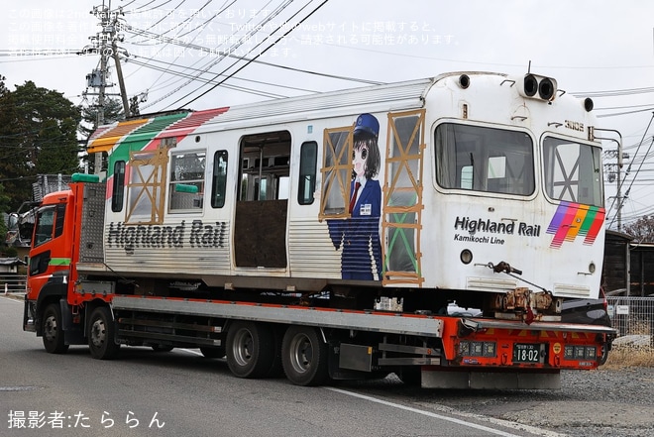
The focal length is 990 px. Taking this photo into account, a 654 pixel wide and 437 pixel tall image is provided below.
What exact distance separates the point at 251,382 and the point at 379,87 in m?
4.38

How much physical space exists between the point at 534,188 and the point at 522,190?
0.18 m

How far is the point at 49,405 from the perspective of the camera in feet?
36.1

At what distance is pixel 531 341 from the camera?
11688mm

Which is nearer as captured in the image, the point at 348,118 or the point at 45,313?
the point at 348,118

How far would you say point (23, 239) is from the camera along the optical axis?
19.5 metres

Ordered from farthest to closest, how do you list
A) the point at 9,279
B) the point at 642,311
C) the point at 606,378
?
1. the point at 9,279
2. the point at 642,311
3. the point at 606,378

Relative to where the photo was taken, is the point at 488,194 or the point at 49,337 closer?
the point at 488,194

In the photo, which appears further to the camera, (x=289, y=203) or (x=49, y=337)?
(x=49, y=337)

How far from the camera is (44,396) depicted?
464 inches

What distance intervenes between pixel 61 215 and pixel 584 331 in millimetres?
10112

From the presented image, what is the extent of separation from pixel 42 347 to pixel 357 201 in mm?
10384

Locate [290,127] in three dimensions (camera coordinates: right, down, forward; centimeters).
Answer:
(-48, -122, 1325)

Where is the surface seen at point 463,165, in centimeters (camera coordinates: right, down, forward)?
(158, -61, 1147)

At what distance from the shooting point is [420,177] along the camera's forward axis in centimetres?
1137

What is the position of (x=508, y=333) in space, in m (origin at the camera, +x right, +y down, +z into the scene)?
(2.11, 1.33, 11.48)

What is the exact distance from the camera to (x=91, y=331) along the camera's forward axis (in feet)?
57.5

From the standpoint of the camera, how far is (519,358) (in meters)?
11.6

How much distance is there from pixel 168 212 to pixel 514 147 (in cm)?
586

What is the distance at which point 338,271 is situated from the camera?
1241 centimetres

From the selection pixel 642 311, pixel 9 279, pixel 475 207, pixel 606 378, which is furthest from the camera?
pixel 9 279

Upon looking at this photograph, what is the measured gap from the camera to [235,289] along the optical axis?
14.8 metres

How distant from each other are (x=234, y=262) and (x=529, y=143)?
4.60 meters
